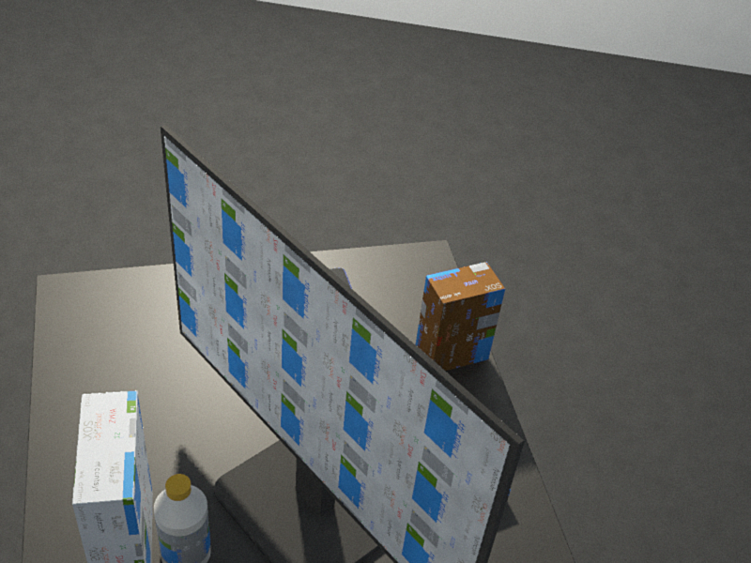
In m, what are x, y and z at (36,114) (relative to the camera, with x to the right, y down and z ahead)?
(-1.123, -0.551, 3.166)

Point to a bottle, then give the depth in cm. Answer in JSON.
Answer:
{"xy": [182, 522], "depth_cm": 115.2}

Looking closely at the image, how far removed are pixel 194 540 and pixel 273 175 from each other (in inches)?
77.23

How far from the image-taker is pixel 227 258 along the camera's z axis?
1.143 metres

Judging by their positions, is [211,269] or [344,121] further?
[344,121]

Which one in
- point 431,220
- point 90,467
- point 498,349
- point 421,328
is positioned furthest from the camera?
point 431,220

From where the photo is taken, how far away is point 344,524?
4.223 ft

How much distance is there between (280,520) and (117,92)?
2.360 m

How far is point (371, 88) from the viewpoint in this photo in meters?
3.434

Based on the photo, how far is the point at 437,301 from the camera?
55.52 inches

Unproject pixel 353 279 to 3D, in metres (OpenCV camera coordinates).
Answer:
(-0.038, -0.004, 1.645)

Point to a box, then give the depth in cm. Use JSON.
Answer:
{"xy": [113, 480], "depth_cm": 106.3}

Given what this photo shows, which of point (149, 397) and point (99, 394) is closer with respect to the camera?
point (99, 394)

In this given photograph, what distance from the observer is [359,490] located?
113.3cm

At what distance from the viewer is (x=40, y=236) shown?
9.005 feet

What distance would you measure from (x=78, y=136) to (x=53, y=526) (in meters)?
2.072

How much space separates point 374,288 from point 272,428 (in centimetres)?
43.3

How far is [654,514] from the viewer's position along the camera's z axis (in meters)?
2.227

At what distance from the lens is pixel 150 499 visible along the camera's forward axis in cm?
127.0
